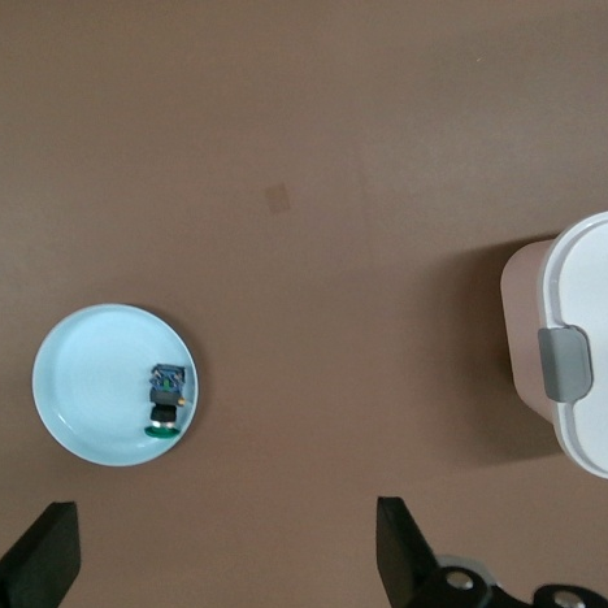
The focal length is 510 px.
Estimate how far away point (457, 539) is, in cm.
60.5
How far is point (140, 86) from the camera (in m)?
0.542
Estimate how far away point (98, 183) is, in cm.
55.3
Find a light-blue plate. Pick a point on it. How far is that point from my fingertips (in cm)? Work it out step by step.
Where the fingertips would meet: pixel (231, 507), depth ≈ 16.4 cm
Light-blue plate: pixel (98, 356), depth ≈ 57.4 cm
Ahead = object depth - fingertip depth = 57.4 - 16.4 = 41.0 cm
Right of the fingertips ≈ -17.7 cm
Down from the fingertips ≈ -1.7 cm
Distance = √(ahead² + right² + down²) = √(41.0² + (-17.7)² + (-1.7)²) = 44.7 cm
